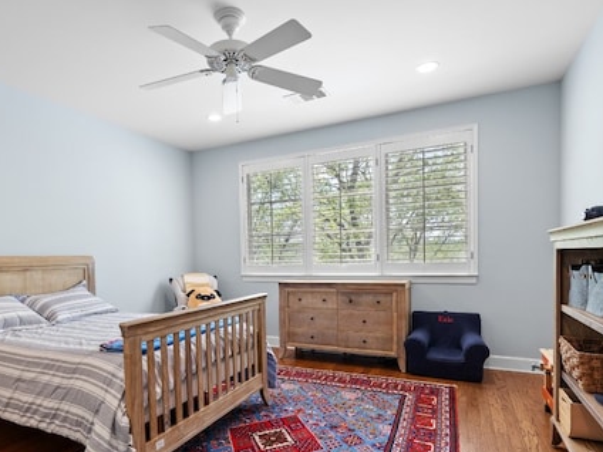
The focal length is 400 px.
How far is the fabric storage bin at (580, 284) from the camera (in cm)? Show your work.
Edges: (581, 264), (577, 309)
Physical size ≈ 22.3 cm
Size in the image = √((581 − 577)² + (309 − 264)²) = 45 px
Depth = focal length × physical size / size in the image = 400 × 22.3 / 45 = 198.2 cm
